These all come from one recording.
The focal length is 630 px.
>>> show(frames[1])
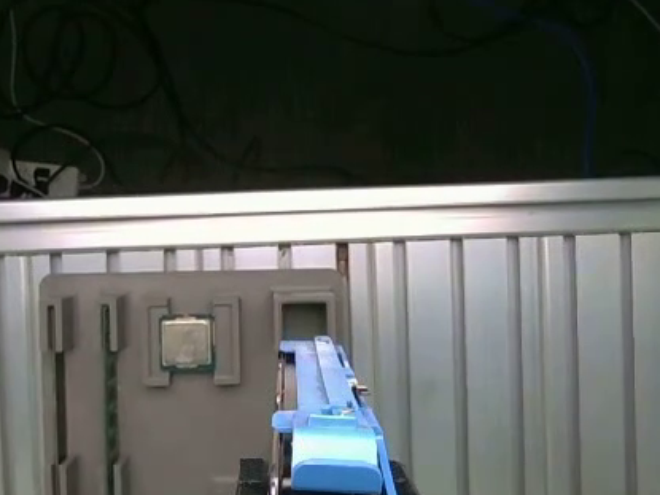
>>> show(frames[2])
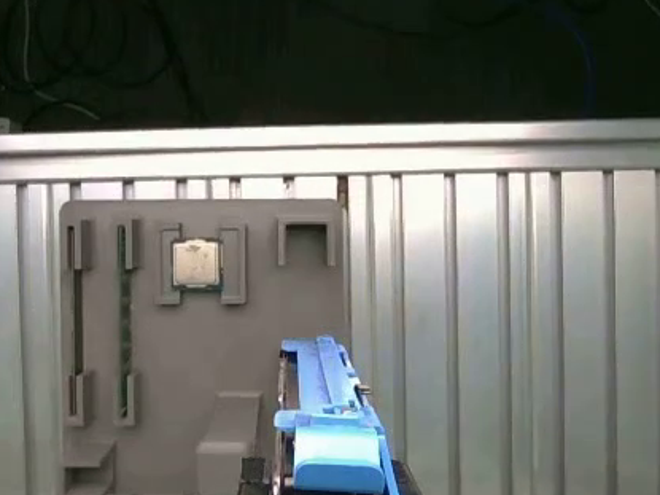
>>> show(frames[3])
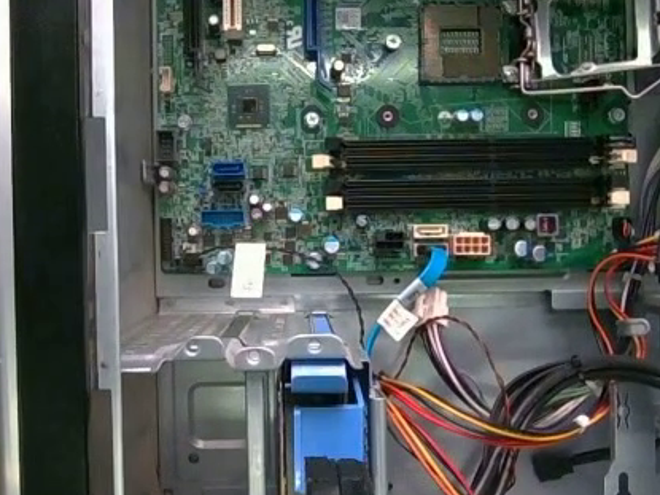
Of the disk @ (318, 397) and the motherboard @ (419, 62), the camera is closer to the disk.
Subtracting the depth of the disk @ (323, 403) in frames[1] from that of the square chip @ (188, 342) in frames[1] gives 0.253 metres.
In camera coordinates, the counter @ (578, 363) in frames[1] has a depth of 0.454 metres.
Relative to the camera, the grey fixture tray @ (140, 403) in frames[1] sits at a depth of 0.422 metres.
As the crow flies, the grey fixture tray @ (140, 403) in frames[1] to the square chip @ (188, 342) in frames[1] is 0.056 metres.
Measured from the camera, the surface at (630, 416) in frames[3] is 0.292 metres away.
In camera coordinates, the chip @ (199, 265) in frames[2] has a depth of 0.444 metres.
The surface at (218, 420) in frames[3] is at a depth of 0.340 metres.
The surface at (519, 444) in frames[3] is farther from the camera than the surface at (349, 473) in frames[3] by 0.128 metres.
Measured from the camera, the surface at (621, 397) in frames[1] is 0.456 metres away.
